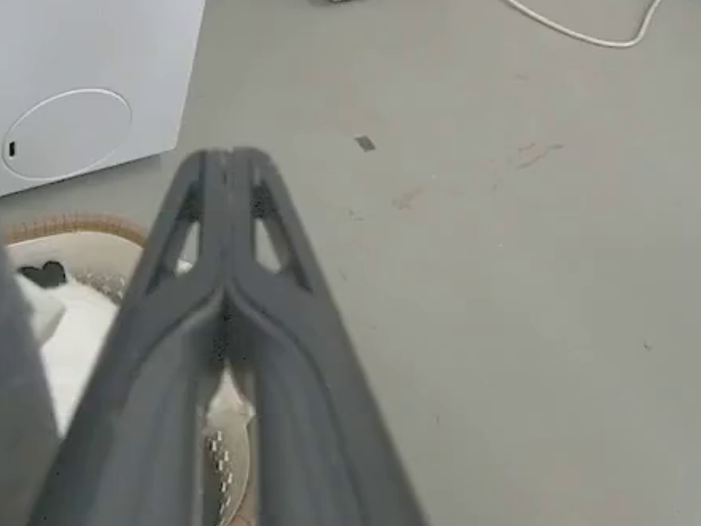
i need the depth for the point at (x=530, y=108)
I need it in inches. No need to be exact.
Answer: 38 inches
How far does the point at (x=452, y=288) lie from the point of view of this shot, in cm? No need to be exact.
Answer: 78 centimeters
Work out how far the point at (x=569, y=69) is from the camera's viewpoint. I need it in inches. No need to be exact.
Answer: 41 inches
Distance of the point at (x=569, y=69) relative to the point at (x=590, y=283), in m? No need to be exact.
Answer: 0.34 meters
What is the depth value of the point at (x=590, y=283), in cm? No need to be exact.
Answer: 83 centimeters
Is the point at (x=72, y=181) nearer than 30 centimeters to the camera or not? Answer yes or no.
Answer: no
